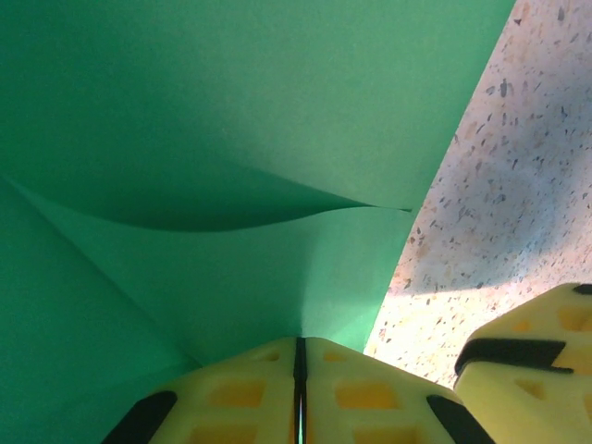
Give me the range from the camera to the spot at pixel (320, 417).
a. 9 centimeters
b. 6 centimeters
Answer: b
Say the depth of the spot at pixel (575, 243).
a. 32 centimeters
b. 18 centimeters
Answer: b
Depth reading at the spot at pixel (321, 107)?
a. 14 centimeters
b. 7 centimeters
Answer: b
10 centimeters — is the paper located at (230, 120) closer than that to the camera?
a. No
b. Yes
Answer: b
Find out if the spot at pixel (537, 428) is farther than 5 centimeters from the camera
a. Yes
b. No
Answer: a
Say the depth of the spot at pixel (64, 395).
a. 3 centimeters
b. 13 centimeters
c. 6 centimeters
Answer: c
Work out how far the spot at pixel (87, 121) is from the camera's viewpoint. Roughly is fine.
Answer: 5 centimeters.
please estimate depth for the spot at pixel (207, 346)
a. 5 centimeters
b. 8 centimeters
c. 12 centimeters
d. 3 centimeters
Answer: b
